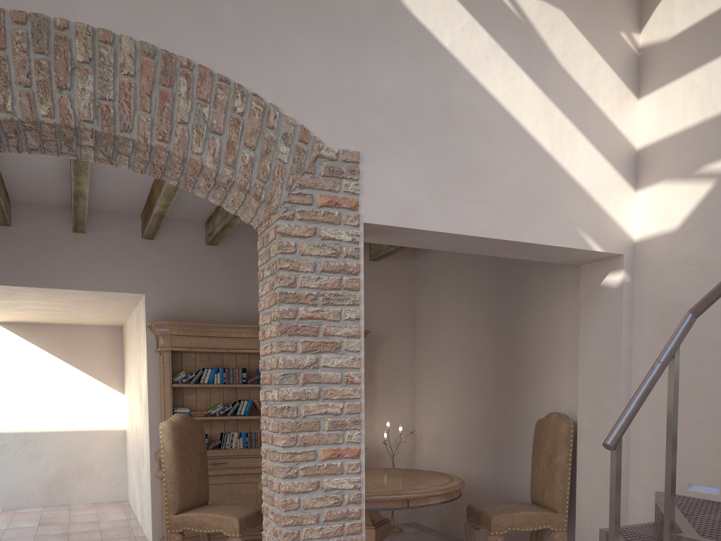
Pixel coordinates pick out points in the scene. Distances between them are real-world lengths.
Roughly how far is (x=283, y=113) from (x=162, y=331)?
8.99ft

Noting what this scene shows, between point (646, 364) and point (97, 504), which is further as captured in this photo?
point (97, 504)

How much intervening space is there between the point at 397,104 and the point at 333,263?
0.91m

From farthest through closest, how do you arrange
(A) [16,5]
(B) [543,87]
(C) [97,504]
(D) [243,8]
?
(C) [97,504] → (B) [543,87] → (D) [243,8] → (A) [16,5]

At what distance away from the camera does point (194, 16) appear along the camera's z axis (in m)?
3.25

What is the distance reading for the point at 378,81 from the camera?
359 centimetres

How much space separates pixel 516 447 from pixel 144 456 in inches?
135

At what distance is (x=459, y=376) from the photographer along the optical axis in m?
5.87

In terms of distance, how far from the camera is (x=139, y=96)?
3072 millimetres

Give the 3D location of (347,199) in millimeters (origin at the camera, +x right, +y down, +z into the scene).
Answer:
(-65, -334, 3385)

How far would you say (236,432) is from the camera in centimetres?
575

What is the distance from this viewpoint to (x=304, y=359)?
124 inches

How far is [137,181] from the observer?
4.98m

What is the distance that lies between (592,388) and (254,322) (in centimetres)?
317

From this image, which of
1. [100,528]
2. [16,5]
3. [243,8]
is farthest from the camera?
[100,528]

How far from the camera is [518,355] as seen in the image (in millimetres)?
5109

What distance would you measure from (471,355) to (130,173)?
3.07 meters

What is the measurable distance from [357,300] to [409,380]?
3.48m

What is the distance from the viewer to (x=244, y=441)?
18.4 feet

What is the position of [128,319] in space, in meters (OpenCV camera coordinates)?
(-2.62, 0.56, 7.41)

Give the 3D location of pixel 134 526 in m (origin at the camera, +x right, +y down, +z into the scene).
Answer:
(-2.36, 2.60, 6.29)

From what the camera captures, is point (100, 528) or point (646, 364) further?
point (100, 528)
